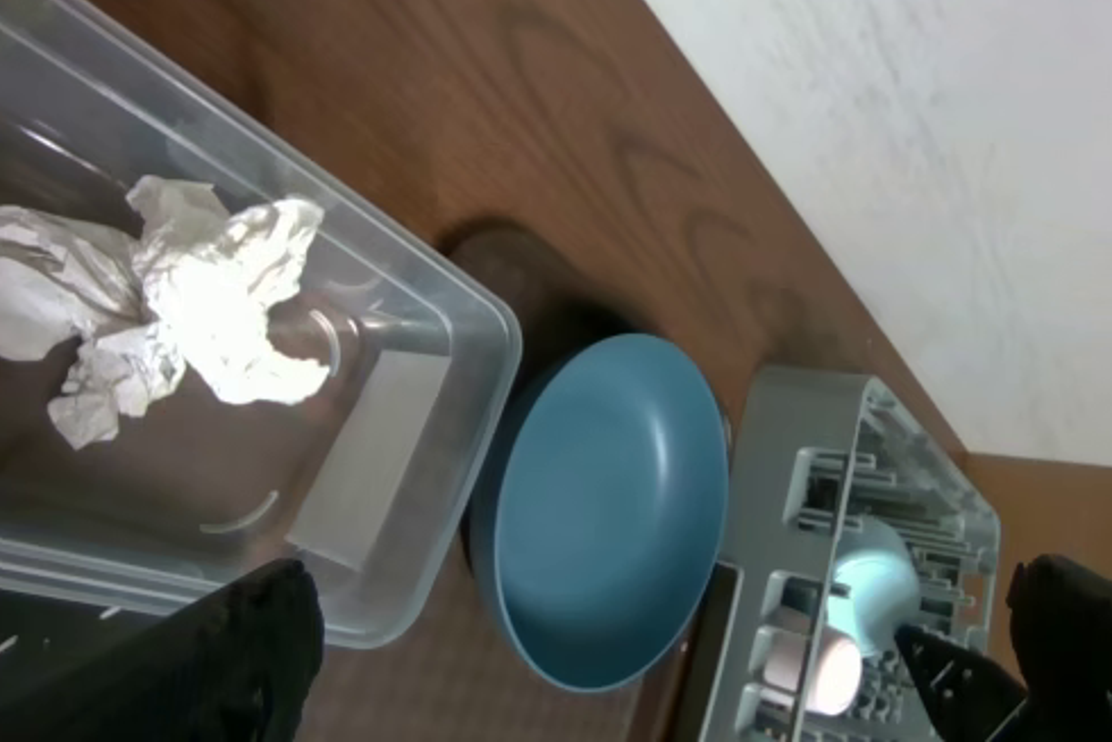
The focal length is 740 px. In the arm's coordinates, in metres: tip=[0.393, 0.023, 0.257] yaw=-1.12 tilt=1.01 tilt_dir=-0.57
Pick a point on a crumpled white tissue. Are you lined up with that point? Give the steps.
Crumpled white tissue: at (169, 298)
Spot straight below the gripper: (45, 427)
Gap right in the image ~ 0.012 m
Gap up in the image ~ 0.044 m
Image right, in the arm's axes = (cos(yaw), sin(yaw)) = (cos(-1.12), sin(-1.12)) = (0.436, -0.900)
Image up, in the arm's axes = (-sin(yaw), cos(yaw)) = (0.900, 0.436)
Move = gap right * image right + gap up * image up = 0.012 * (0.436, -0.900) + 0.044 * (0.900, 0.436) = (0.045, 0.008) m
Goal = tip + move = (0.393, 0.023) + (0.045, 0.008) = (0.438, 0.031) m
Distance to move = sqrt(0.045**2 + 0.008**2) = 0.046 m
Lined up (within 0.02 m)? 0.046 >= 0.02, so no
